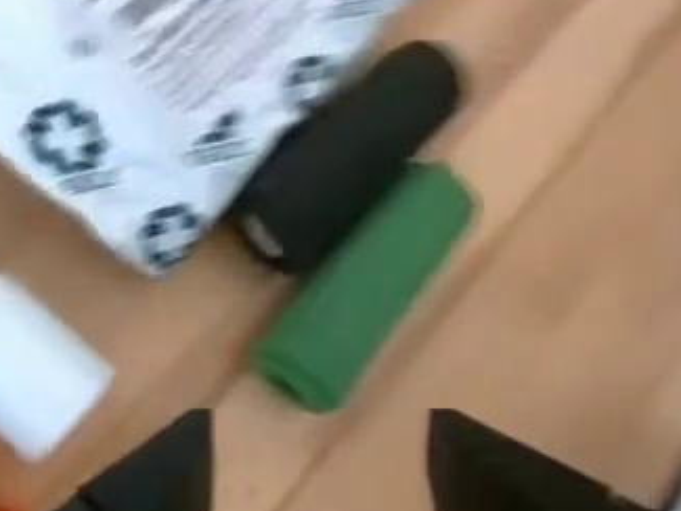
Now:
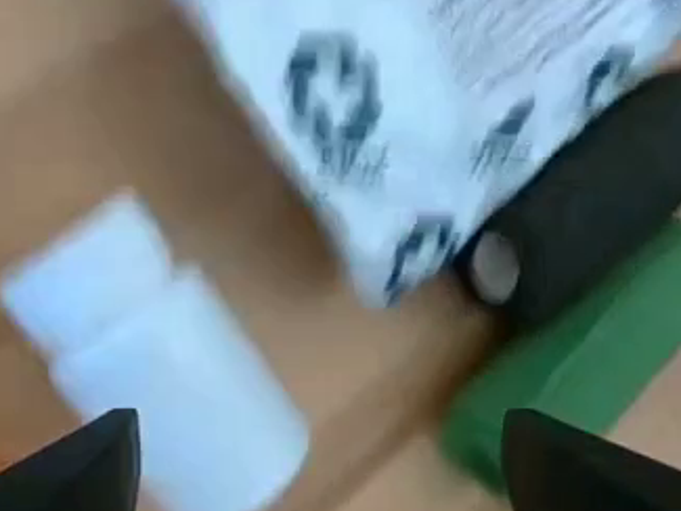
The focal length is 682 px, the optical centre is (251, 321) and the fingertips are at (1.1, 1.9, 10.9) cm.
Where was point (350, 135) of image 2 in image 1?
[86, 166]
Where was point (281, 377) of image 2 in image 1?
[84, 337]
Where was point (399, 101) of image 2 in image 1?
[119, 134]
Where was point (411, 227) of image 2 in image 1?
[148, 218]
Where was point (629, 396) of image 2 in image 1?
[392, 319]
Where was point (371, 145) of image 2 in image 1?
[105, 170]
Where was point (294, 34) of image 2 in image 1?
[29, 110]
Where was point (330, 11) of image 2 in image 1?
[49, 87]
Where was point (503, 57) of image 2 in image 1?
[203, 84]
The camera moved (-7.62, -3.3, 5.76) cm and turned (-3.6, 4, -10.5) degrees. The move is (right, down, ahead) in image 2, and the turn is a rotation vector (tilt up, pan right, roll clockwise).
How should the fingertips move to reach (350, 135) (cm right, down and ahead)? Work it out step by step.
Same point in image 1: (86, 166)
Lens distortion: small
Without the rotation = (86, 166) rotated by (3.6, -4, 10.5) degrees = (68, 84)
Shift in x = 68 - 350 = -282 px
Pixels from centre = 68 - 251 = -183 px
Depth = (focal length * move right - pixels from centre * move ahead) / shift = (682 * (-7.62) - (-183) * 5.76) / (-282) = (-5196.84 - (-1054.08)) / (-282) = -4142.76 / (-282) = 14.7 cm
Right of the camera = (x - centre x) * depth / focal length = (350 - 251) * 14.7 / 682 = 2.1 cm
Down from the camera = (y - centre y) * depth / focal length = (135 - 321) * 14.7 / 682 = -4.0 cm
Offset = (right, down, depth) - fingertips = (2.1, -4.0, 14.7) - (1.1, 1.9, 10.9) = (1.0, -5.9, 3.8) cm
Between the fingers? no
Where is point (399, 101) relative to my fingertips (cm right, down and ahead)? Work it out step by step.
Same point in image 1: (119, 134)
Lens distortion: small
Without the rotation = (119, 134) rotated by (3.6, -4, 10.5) degrees = (108, 58)
Shift in x = 108 - 399 = -291 px
Pixels from centre = 108 - 251 = -143 px
Depth = (focal length * move right - pixels from centre * move ahead) / shift = (682 * (-7.62) - (-143) * 5.76) / (-291) = (-5196.84 - (-823.68)) / (-291) = -4373.16 / (-291) = 15.0 cm
Right of the camera = (x - centre x) * depth / focal length = (399 - 251) * 15.0 / 682 = 3.3 cm
Down from the camera = (y - centre y) * depth / focal length = (101 - 321) * 15.0 / 682 = -4.8 cm
Offset = (right, down, depth) - fingertips = (3.3, -4.8, 15.0) - (1.1, 1.9, 10.9) = (2.2, -6.7, 4.1) cm
Between the fingers? no
